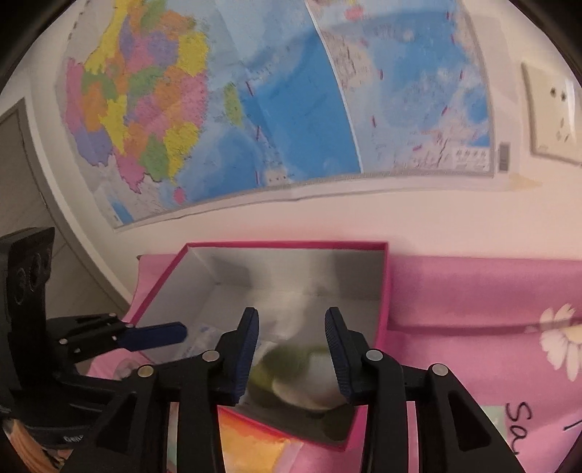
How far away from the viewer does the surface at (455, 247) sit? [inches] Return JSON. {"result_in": 7.7}
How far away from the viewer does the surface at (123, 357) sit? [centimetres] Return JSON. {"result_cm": 31.0}
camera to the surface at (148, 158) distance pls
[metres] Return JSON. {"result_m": 0.276}
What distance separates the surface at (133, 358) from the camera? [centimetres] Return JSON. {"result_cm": 30.2}
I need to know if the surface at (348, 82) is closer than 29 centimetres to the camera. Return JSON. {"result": true}
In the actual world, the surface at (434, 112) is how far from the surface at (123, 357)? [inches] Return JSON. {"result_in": 22.6}
